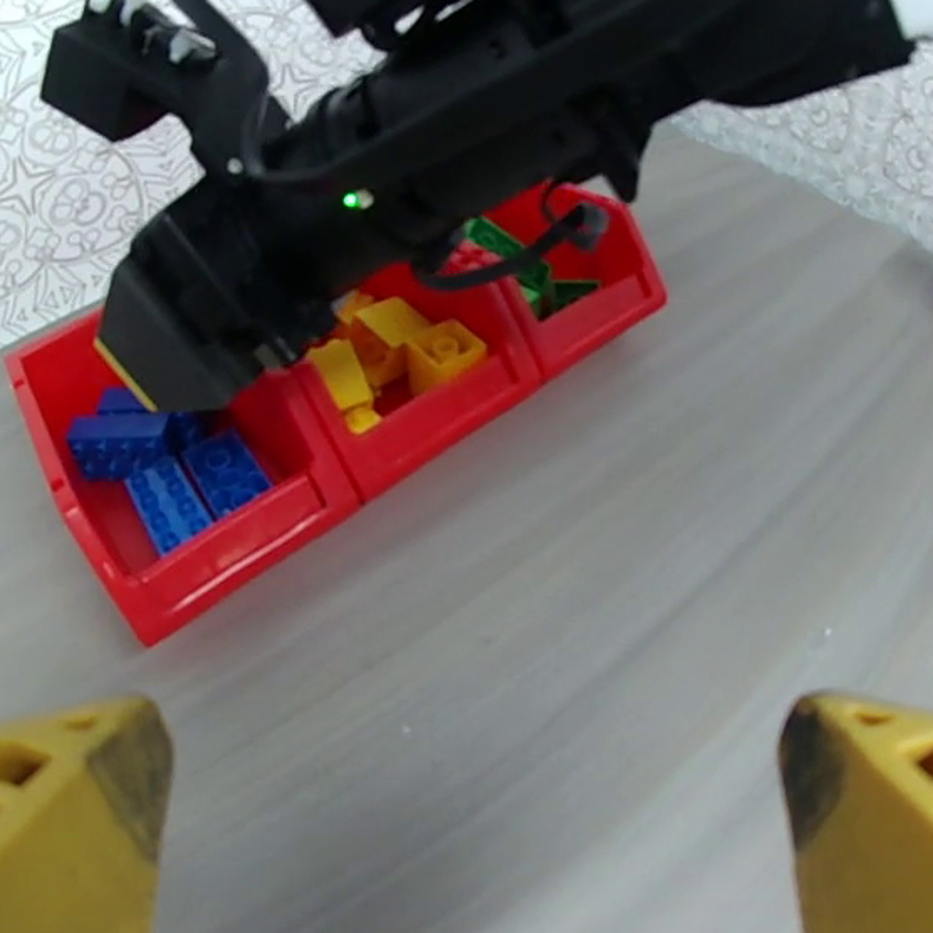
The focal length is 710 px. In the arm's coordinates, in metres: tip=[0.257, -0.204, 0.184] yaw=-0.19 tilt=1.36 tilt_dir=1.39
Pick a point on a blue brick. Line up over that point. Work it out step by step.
Blue brick: at (173, 514)
Where the gripper would land: (470, 919)
Offset right in the image ≈ -0.143 m
Offset up in the image ≈ 0.178 m
Image right, in the arm's axes = (cos(yaw), sin(yaw)) = (cos(-0.19), sin(-0.19)) = (0.982, -0.189)
Image up, in the arm's axes = (-sin(yaw), cos(yaw)) = (0.189, 0.982)
Move = offset right × image right + offset up × image up = -0.143 × (0.982, -0.189) + 0.178 × (0.189, 0.982) = (-0.107, 0.202) m
New position = tip + move = (0.257, -0.204) + (-0.107, 0.202) = (0.150, -0.002) m
Distance to move = √((-0.107)² + 0.202²) = 0.229 m
Lined up already (within 0.02 m)? 0.229 ≥ 0.02, so no
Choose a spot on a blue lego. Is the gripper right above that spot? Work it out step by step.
Blue lego: at (113, 447)
Where the gripper would land: (470, 919)
Offset right in the image ≈ -0.190 m
Offset up in the image ≈ 0.217 m
Image right, in the arm's axes = (cos(yaw), sin(yaw)) = (cos(-0.19), sin(-0.19)) = (0.982, -0.189)
Image up, in the arm's axes = (-sin(yaw), cos(yaw)) = (0.189, 0.982)
Move = offset right × image right + offset up × image up = -0.190 × (0.982, -0.189) + 0.217 × (0.189, 0.982) = (-0.146, 0.249) m
New position = tip + move = (0.257, -0.204) + (-0.146, 0.249) = (0.111, 0.045) m
Distance to move = √((-0.146)² + 0.249²) = 0.289 m
Lined up (within 0.02 m)? 0.289 ≥ 0.02, so no
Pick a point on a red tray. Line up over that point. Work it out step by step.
Red tray: at (57, 376)
Where the gripper would land: (470, 919)
Offset right in the image ≈ -0.230 m
Offset up in the image ≈ 0.243 m
Image right, in the arm's axes = (cos(yaw), sin(yaw)) = (cos(-0.19), sin(-0.19)) = (0.982, -0.189)
Image up, in the arm's axes = (-sin(yaw), cos(yaw)) = (0.189, 0.982)
Move = offset right × image right + offset up × image up = -0.230 × (0.982, -0.189) + 0.243 × (0.189, 0.982) = (-0.180, 0.282) m
New position = tip + move = (0.257, -0.204) + (-0.180, 0.282) = (0.077, 0.078) m
Distance to move = √((-0.180)² + 0.282²) = 0.335 m
Lined up already (within 0.02 m)? 0.335 ≥ 0.02, so no
